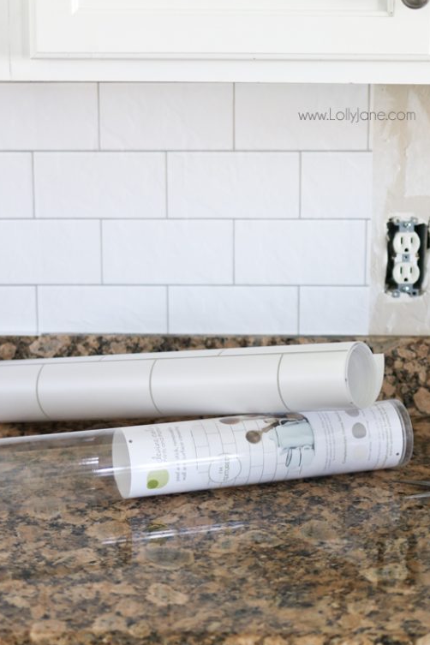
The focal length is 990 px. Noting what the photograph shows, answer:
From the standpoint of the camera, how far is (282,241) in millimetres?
1505

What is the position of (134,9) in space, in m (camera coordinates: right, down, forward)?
(-0.09, -0.35, 1.10)

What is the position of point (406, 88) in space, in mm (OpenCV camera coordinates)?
(283, -346, 1453)

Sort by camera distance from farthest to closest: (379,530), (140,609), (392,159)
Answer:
(392,159)
(379,530)
(140,609)

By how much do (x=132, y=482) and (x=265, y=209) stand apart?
522 millimetres

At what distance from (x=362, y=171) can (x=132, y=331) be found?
0.43 meters

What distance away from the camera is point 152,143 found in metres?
1.48

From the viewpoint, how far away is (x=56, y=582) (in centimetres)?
100

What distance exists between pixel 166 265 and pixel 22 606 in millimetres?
682

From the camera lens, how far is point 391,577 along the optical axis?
100 centimetres

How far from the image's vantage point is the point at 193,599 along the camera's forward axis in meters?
0.96

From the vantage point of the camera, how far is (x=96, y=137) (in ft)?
4.88

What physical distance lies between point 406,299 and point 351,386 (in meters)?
0.28

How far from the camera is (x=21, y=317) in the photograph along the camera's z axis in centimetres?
155

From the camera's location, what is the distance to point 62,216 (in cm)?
151

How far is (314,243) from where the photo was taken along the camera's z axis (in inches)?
59.3

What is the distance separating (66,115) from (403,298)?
58 cm

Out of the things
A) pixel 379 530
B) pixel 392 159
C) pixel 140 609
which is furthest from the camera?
pixel 392 159

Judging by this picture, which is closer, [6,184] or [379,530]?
[379,530]

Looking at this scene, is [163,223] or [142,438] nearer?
[142,438]

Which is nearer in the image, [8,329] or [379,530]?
[379,530]

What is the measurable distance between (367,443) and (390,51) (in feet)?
1.57

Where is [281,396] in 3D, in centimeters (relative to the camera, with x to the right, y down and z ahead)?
(8, 9, 126)
